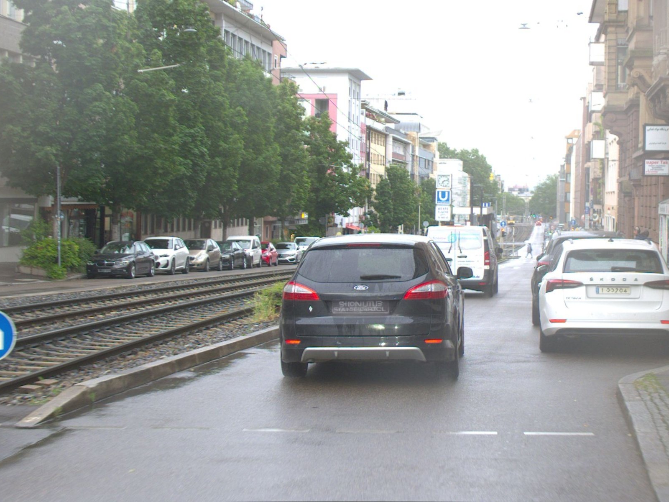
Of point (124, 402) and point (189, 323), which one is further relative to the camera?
point (189, 323)

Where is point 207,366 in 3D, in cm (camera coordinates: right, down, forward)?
(-141, 127, 1594)

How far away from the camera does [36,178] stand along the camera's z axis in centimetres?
5419

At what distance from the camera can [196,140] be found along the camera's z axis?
228ft

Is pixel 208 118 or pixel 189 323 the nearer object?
pixel 189 323

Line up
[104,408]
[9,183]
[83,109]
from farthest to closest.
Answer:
1. [9,183]
2. [83,109]
3. [104,408]

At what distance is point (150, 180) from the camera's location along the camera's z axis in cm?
6367

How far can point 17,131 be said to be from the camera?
172ft

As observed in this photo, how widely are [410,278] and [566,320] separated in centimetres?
430

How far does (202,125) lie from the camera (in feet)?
235

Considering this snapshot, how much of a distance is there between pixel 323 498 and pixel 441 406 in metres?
5.08

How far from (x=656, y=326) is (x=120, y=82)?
40.9 meters

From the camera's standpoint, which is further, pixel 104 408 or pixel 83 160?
pixel 83 160

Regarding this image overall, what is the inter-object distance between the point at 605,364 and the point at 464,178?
183ft

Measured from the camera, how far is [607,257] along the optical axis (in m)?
17.0

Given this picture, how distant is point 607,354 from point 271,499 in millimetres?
9565

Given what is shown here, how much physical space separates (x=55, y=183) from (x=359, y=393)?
42.5m

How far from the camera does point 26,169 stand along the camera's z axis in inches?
2130

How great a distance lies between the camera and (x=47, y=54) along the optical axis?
56.1 metres

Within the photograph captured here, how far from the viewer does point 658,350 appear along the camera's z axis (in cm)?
1881

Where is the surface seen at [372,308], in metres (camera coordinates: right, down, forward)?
(0.35, 0.53, 13.36)

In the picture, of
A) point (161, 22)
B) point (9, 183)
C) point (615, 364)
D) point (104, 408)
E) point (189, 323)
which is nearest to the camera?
point (104, 408)

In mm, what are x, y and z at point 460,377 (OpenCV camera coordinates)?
(1190, 1191, 13586)
